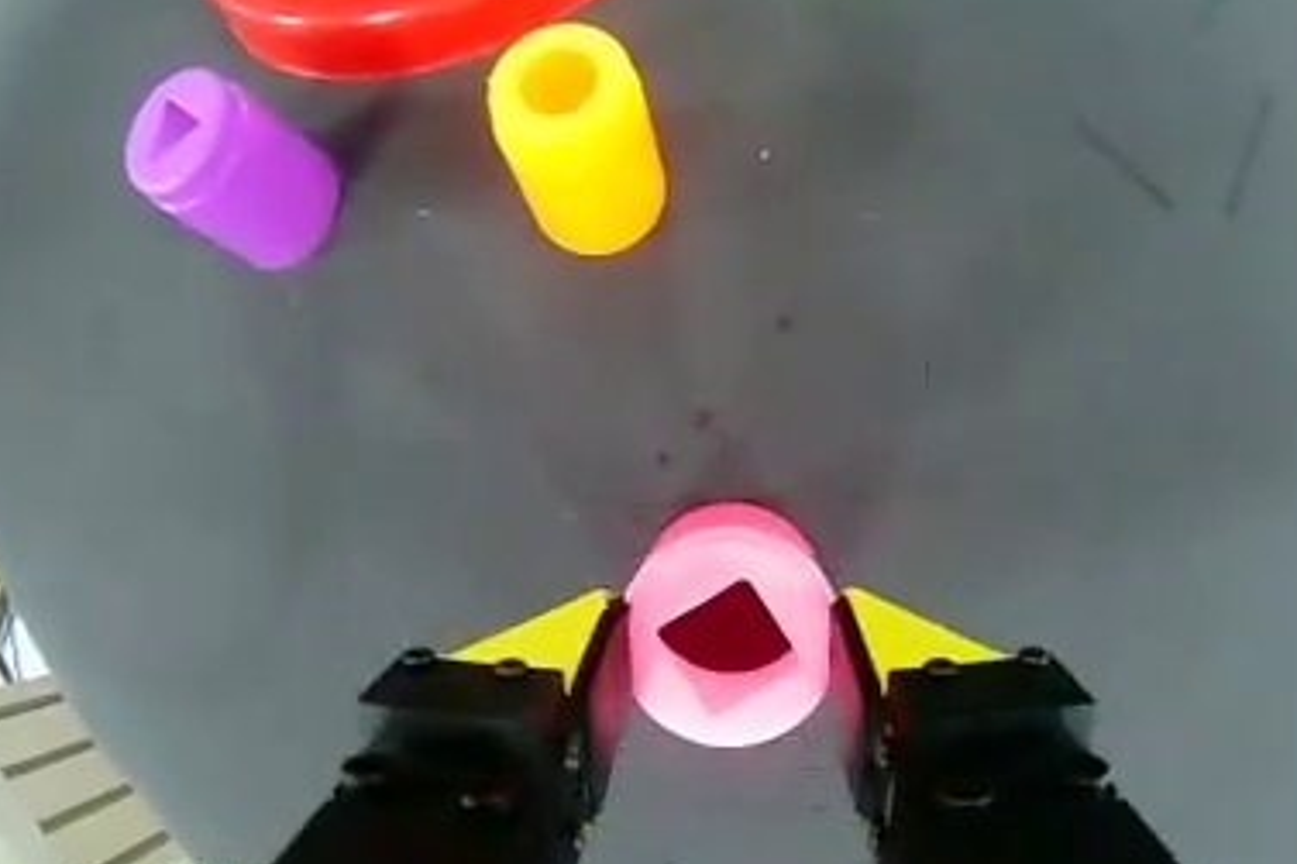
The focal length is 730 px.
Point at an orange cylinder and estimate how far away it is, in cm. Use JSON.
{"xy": [572, 122], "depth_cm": 11.6}
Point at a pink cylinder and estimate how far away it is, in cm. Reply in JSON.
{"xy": [734, 628], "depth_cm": 9.9}
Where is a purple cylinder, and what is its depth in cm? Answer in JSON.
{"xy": [215, 156], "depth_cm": 11.6}
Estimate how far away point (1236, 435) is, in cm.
16.8
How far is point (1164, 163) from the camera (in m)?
0.18
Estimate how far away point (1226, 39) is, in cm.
19.1
